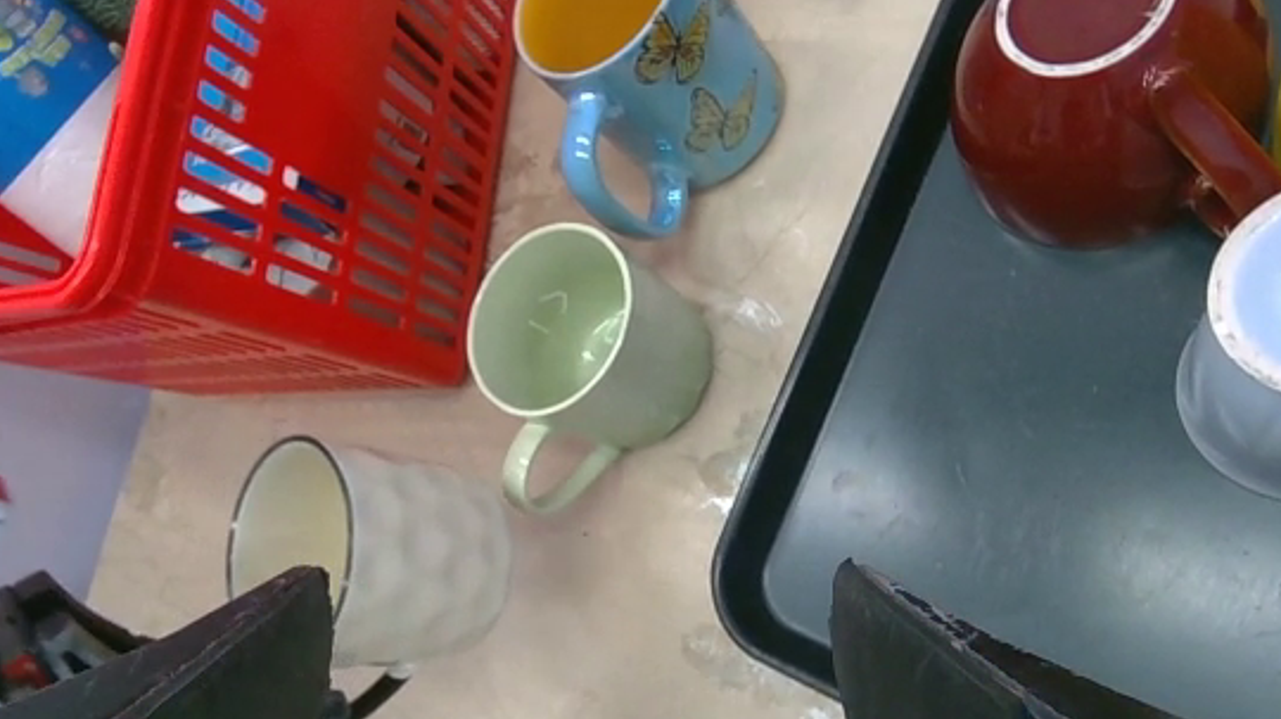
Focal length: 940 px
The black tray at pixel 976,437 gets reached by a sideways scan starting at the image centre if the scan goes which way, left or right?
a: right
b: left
a
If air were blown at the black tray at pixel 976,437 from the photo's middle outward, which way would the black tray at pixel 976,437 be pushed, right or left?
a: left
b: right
b
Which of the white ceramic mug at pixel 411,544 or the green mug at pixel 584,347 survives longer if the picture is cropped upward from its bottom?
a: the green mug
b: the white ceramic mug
a
